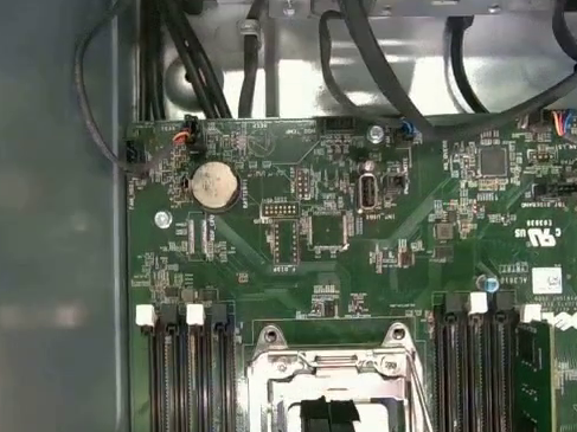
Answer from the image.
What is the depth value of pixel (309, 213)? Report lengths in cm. I'd estimate 20.9 centimeters.
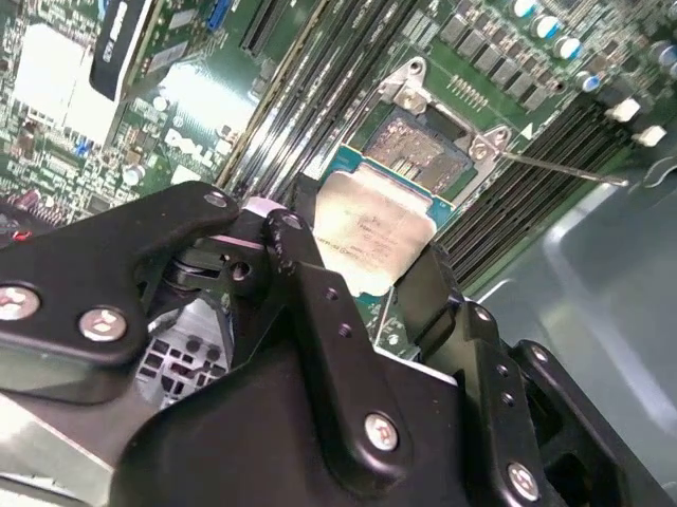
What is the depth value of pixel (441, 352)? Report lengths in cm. I'd estimate 11.4 centimeters.
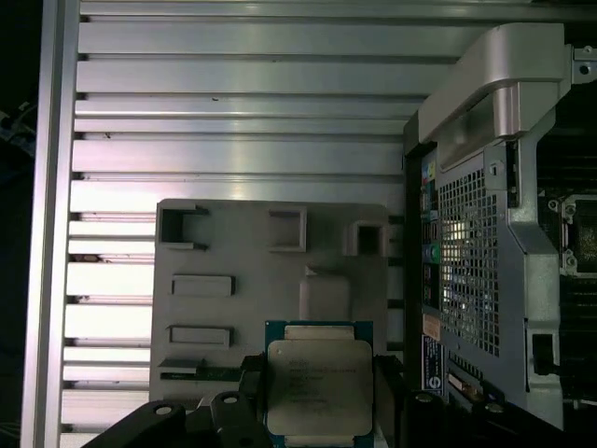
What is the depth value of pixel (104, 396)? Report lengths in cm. I'd estimate 34.3 centimeters.
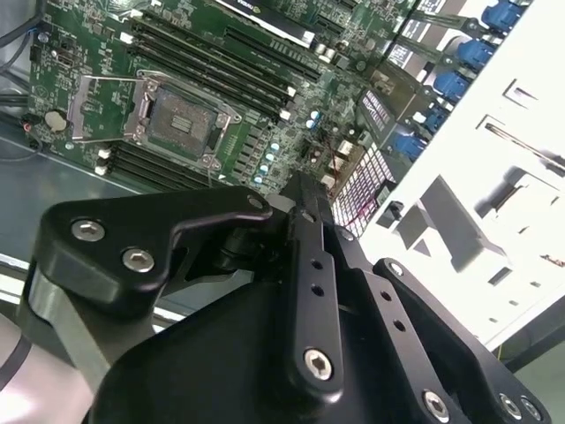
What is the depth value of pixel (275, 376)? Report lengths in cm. I'd estimate 6.3 centimeters.
